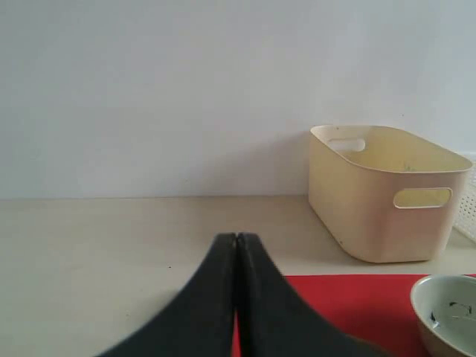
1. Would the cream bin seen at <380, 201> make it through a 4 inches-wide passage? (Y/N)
N
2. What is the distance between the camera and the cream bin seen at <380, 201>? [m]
0.467
